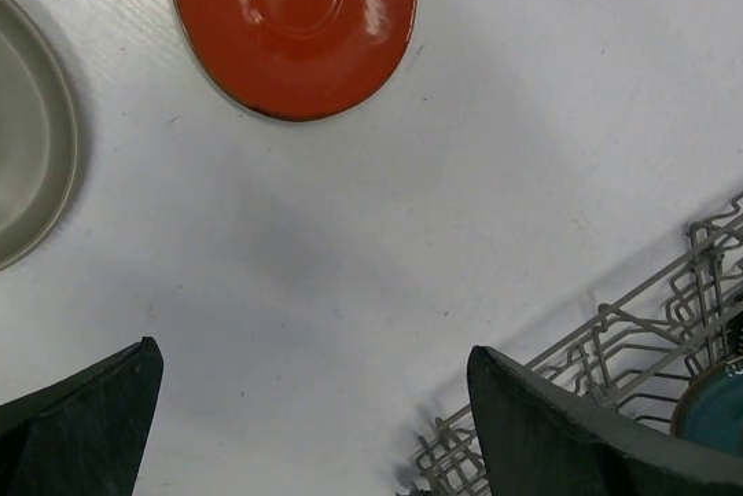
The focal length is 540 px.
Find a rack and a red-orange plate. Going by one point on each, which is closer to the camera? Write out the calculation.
Rack: pixel (631, 362), depth ≈ 43.6 cm
Red-orange plate: pixel (301, 36), depth ≈ 25.9 cm
Compare the depths: 25.9 < 43.6
Closer: red-orange plate
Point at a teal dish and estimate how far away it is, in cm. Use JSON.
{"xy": [725, 414], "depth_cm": 36.7}
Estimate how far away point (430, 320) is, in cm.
35.9
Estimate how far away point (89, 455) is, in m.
0.108
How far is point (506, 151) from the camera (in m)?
0.331
